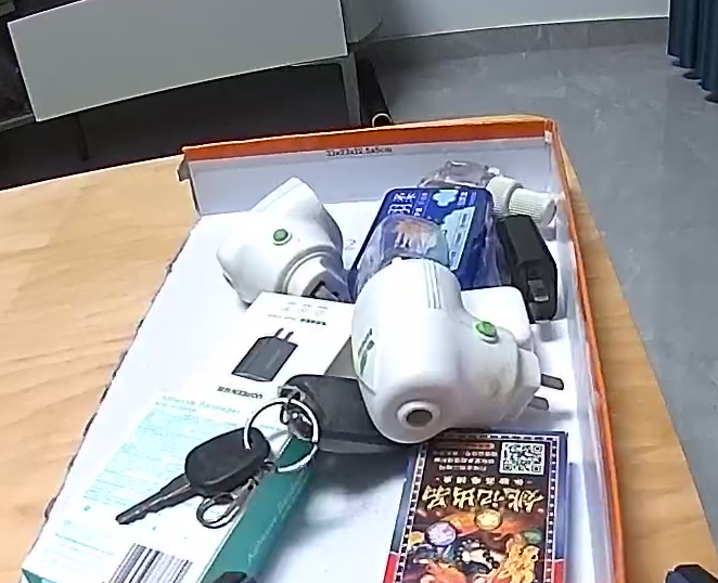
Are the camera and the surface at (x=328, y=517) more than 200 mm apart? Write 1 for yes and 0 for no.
1
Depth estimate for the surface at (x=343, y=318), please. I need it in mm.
350 mm.
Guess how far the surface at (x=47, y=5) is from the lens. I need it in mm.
1351 mm.
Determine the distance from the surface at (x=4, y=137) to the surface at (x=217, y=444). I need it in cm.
179.6 cm.
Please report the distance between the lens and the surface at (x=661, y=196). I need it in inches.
47.7 in.
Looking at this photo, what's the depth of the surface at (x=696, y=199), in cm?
118.9 cm.
